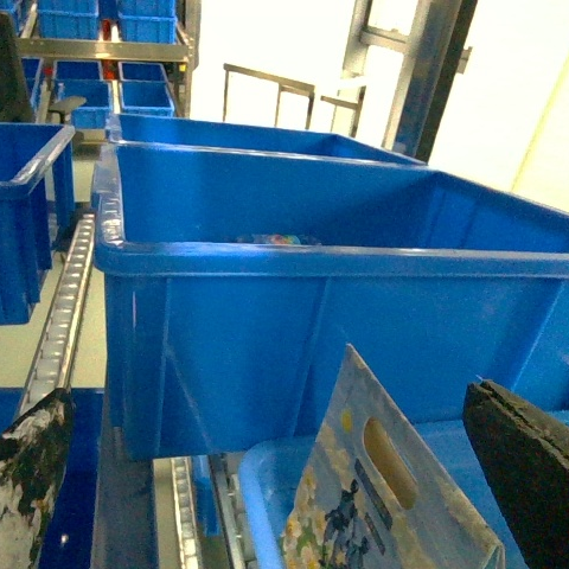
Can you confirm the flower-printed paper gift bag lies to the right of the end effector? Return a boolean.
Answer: true
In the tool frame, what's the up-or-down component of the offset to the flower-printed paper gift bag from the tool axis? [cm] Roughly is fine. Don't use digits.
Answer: thirteen centimetres down
